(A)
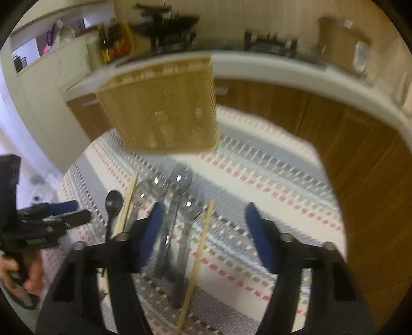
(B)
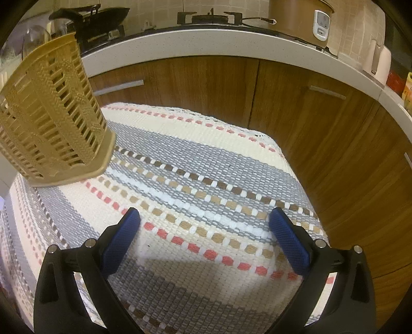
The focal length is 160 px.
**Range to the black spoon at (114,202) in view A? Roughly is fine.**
The distance between the camera and the black spoon at (114,202) in view A comes out to 0.21 m.

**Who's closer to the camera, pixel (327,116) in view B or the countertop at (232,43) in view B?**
Of the two, pixel (327,116) in view B and the countertop at (232,43) in view B, the one nearest the camera is the countertop at (232,43) in view B.

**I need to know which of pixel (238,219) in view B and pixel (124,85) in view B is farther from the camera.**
Of pixel (238,219) in view B and pixel (124,85) in view B, the one sitting further away is pixel (124,85) in view B.

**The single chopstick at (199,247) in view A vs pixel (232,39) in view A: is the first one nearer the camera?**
Yes.

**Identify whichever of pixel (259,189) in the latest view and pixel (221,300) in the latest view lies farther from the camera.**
Looking at pixel (259,189) in the latest view and pixel (221,300) in the latest view, the one further back is pixel (259,189) in the latest view.

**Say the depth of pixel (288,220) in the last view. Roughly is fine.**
In camera coordinates, pixel (288,220) in the last view has a depth of 0.09 m.

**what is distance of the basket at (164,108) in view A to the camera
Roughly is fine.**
In camera coordinates, the basket at (164,108) in view A has a depth of 0.20 m.

